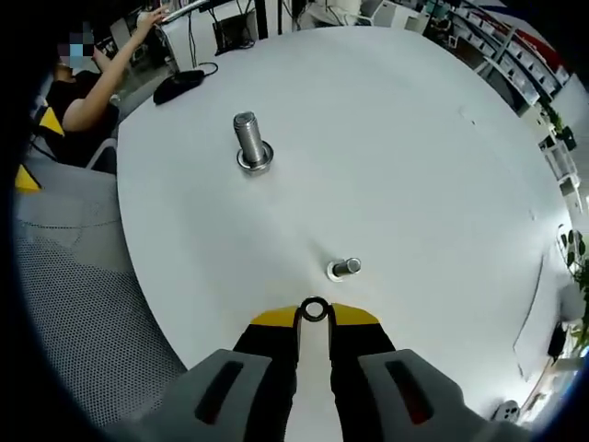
Where in the image can you see a larger threaded stud?
(250,143)

What's the length of the vector from pixel (242,296) to the white desk at pixel (414,166)?
23.6 cm.

Where along the depth axis is the small threaded stud, counting from the camera?
11.8 cm.

